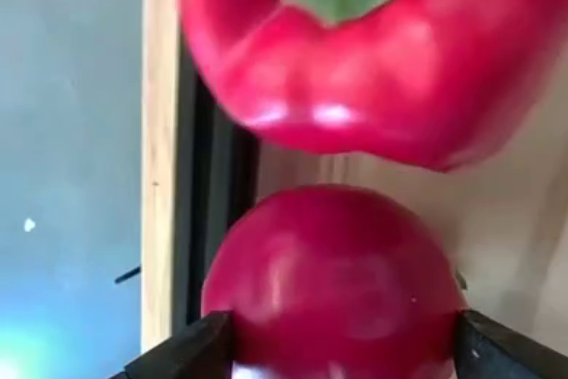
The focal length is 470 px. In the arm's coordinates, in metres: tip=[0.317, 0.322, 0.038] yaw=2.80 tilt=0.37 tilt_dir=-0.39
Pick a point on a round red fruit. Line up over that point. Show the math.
Round red fruit: pixel (337, 311)
Going straight down, the gripper lands at: (349, 335)
Gap right in the image ≈ 0.000 m
Gap up in the image ≈ 0.012 m
Image right, in the arm's axes = (cos(yaw), sin(yaw)) = (cos(2.80), sin(2.80)) = (-0.942, 0.335)
Image up, in the arm's axes = (-sin(yaw), cos(yaw)) = (-0.335, -0.942)
Move = gap right × image right + gap up × image up = 0.000 × (-0.942, 0.335) + 0.012 × (-0.335, -0.942) = (-0.004, -0.011) m
New position = tip + move = (0.317, 0.322) + (-0.004, -0.011) = (0.313, 0.311) m
Length of the move = √((-0.004)² + (-0.011)²) = 0.012 m
Lined up before the move (within 0.02 m)? 0.012 < 0.02, so yes
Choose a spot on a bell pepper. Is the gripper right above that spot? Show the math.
Bell pepper: pixel (369, 67)
Going straight down, the gripper lands at: (349, 335)
Gap right in the image ≈ 0.008 m
Gap up in the image ≈ 0.057 m
Image right, in the arm's axes = (cos(yaw), sin(yaw)) = (cos(2.80), sin(2.80)) = (-0.942, 0.335)
Image up, in the arm's axes = (-sin(yaw), cos(yaw)) = (-0.335, -0.942)
Move = gap right × image right + gap up × image up = 0.008 × (-0.942, 0.335) + 0.057 × (-0.335, -0.942) = (-0.027, -0.051) m
New position = tip + move = (0.317, 0.322) + (-0.027, -0.051) = (0.290, 0.271) m
Length of the move = √((-0.027)² + (-0.051)²) = 0.058 m
Lined up (within 0.02 m)? 0.058 ≥ 0.02, so no
